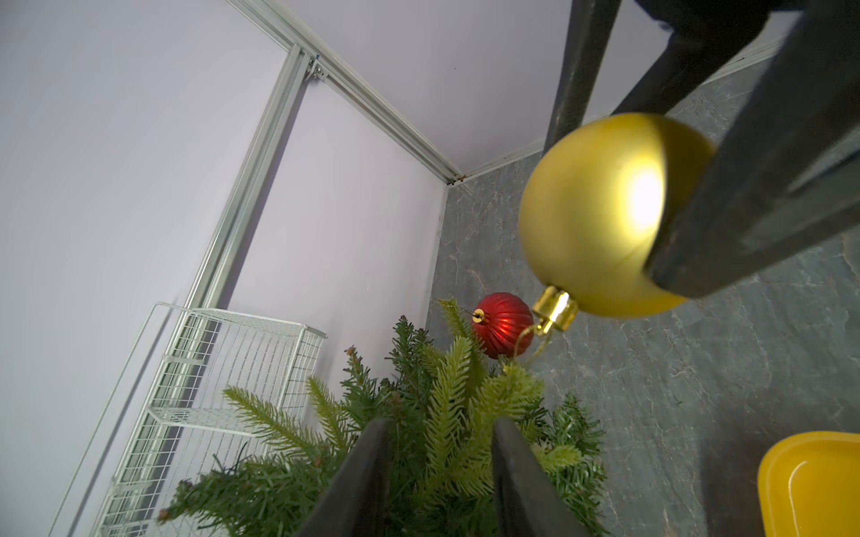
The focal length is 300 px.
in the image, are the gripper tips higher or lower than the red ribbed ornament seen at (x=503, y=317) lower
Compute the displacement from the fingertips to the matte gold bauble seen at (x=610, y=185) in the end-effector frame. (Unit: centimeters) right 4.3 centimeters / up 7.1 centimeters / forward 1.1 centimeters
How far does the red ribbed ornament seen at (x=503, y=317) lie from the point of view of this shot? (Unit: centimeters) around 25.9 centimeters
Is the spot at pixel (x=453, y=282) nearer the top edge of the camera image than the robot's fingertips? yes
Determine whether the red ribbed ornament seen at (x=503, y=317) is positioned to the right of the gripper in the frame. yes
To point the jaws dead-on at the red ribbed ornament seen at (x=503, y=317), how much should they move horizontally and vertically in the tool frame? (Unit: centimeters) right 5.9 centimeters / down 6.7 centimeters
